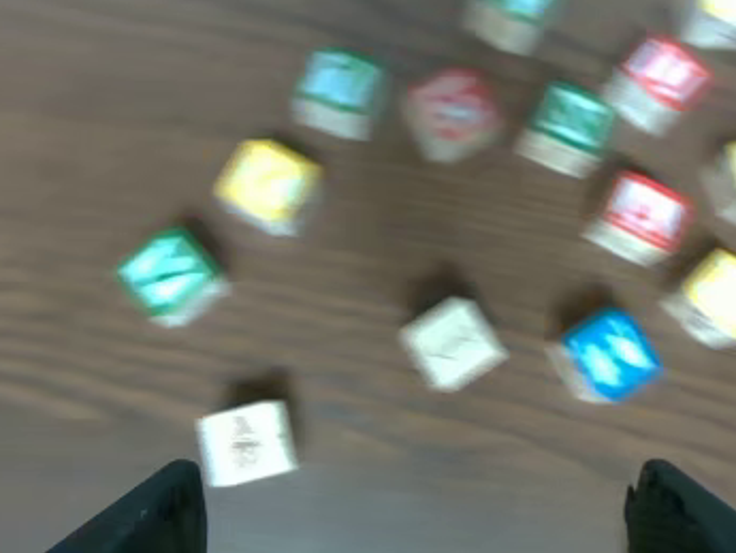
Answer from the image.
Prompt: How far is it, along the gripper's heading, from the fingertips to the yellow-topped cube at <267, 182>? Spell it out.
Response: twenty-two centimetres

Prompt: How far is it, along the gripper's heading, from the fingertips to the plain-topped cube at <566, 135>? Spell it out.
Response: twenty-five centimetres

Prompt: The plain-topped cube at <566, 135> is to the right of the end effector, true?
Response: yes

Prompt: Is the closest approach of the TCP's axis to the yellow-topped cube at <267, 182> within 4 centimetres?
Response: no

